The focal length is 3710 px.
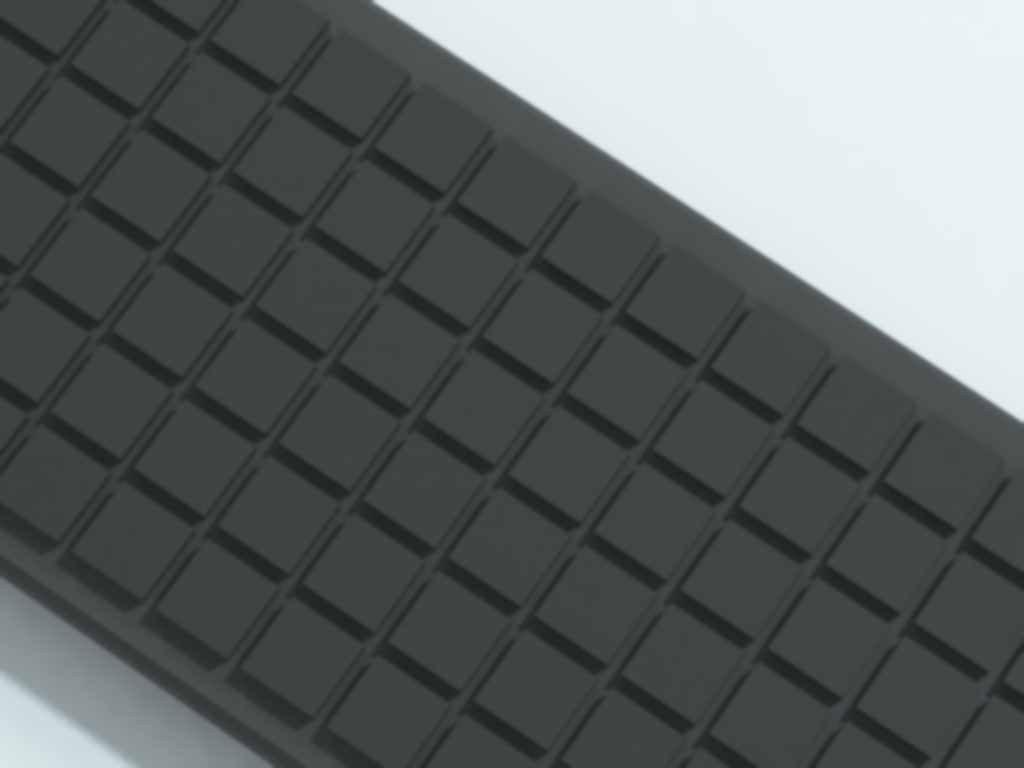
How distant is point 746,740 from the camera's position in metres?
0.662

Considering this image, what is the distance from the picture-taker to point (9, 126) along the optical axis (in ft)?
2.297

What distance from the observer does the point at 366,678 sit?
66.6 centimetres

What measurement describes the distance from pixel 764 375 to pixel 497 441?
51 millimetres

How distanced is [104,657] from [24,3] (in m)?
0.126

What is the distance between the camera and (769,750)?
2.170 feet

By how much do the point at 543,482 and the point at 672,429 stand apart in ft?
0.084

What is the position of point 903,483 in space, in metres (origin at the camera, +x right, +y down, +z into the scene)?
(0.071, 0.018, 0.676)

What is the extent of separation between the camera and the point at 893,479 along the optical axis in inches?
26.61

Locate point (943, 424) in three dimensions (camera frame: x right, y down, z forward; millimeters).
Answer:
(79, 7, 679)

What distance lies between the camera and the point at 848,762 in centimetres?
66.1

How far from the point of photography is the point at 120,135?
2.289 ft

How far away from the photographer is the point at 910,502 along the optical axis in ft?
2.221

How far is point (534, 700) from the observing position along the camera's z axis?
664mm

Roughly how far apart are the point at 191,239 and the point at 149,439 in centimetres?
3.9

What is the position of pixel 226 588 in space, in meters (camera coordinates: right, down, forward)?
(-0.052, 0.037, 0.671)

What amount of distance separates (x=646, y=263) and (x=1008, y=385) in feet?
0.238

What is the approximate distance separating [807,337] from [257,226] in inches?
4.11
